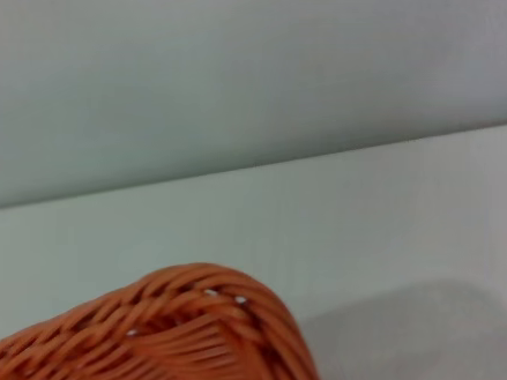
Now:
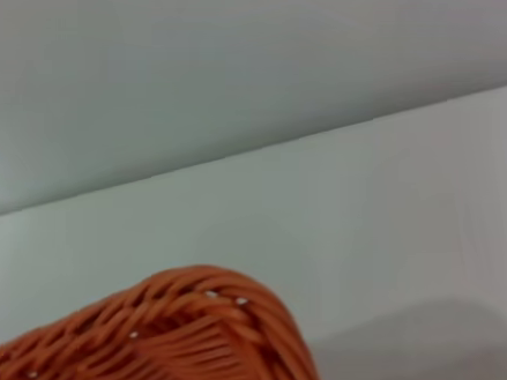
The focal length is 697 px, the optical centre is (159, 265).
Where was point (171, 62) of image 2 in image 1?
[48, 119]
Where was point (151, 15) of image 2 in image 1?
[26, 83]
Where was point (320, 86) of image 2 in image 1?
[177, 145]
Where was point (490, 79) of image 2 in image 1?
[311, 151]
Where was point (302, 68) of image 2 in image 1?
[160, 131]
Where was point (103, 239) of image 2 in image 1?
out of view
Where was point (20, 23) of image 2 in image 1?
out of view
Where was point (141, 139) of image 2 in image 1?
[27, 175]
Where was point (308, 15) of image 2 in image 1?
[161, 93]
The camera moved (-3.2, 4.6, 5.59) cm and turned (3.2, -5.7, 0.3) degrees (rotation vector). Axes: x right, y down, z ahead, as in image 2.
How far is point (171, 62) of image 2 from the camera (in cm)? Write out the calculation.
Same point in image 1: (48, 119)
Lens distortion: small
Without the rotation = (48, 119) rotated by (-3.2, 5.7, -0.3) degrees = (118, 161)
Disparity in y = 161 - 62 = 99 px
Pixels from centre = 161 - 265 = -104 px
Depth = (focal length * move down - pixels from centre * move ahead) / disparity = (697 * 4.6 - (-104) * 5.59) / 99 = (3206.2 - (-581.36)) / 99 = 3787.56 / 99 = 38.3 cm
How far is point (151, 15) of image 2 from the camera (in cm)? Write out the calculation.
Same point in image 1: (26, 83)
Lens distortion: small
Without the rotation = (26, 83) rotated by (-3.2, 5.7, -0.3) degrees = (97, 127)
Disparity in y = 127 - 15 = 112 px
Pixels from centre = 127 - 265 = -138 px
Depth = (focal length * move down - pixels from centre * move ahead) / disparity = (697 * 4.6 - (-138) * 5.59) / 112 = (3206.2 - (-771.42)) / 112 = 3977.62 / 112 = 35.5 cm
